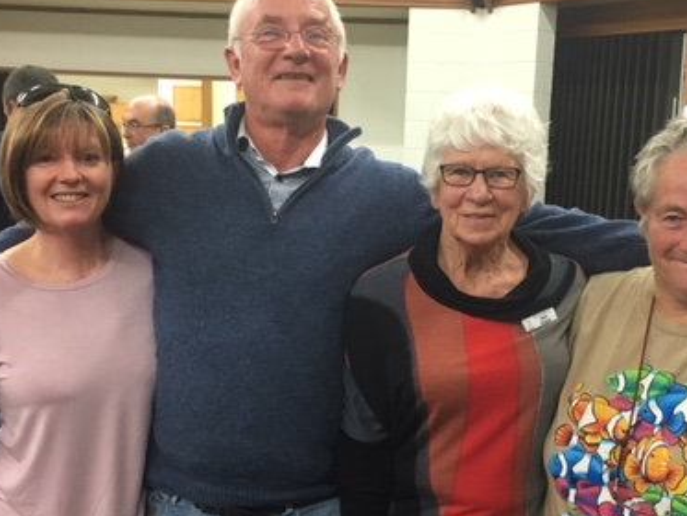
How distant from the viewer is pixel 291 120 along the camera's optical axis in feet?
5.67

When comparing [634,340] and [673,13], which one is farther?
[673,13]

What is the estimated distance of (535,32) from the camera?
20.9 feet

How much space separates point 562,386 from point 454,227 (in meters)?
0.34

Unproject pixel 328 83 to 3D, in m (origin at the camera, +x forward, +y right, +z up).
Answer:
(1.77, -0.03, 0.33)

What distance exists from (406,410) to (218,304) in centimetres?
38

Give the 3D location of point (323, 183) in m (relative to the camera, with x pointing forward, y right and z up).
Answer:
(1.72, -0.04, 0.14)

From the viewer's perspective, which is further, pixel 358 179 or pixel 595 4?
pixel 595 4

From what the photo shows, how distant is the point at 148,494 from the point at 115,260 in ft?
1.48

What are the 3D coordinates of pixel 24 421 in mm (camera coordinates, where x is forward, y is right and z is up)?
(1660, -568, -292)

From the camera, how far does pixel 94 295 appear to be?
66.7 inches

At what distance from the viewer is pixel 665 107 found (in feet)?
20.7

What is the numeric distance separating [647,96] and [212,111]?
158 inches

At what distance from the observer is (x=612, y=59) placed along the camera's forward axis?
21.1ft

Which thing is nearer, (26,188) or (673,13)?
(26,188)

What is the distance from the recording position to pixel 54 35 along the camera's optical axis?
25.7 feet

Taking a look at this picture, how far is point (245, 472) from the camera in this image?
5.39 ft

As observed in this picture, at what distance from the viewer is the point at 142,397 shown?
168cm

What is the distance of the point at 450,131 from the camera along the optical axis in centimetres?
162

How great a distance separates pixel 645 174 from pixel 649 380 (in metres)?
0.34

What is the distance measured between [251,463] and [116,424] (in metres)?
0.26
